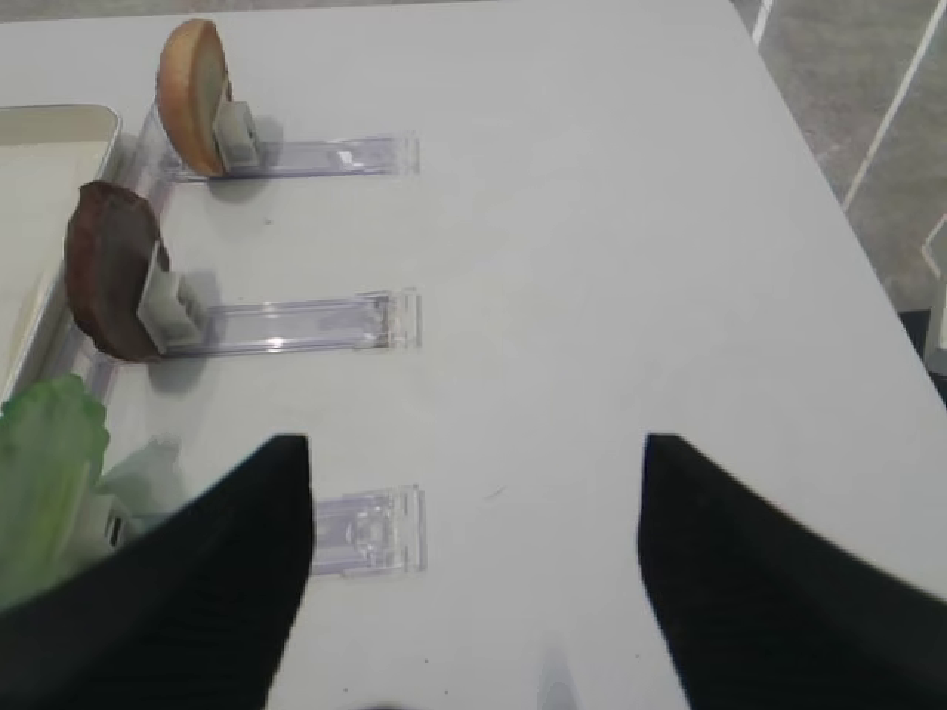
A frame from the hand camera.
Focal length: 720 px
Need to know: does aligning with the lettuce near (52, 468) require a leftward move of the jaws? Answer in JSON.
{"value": true}

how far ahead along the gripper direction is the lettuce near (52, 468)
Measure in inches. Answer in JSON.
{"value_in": 5.6}

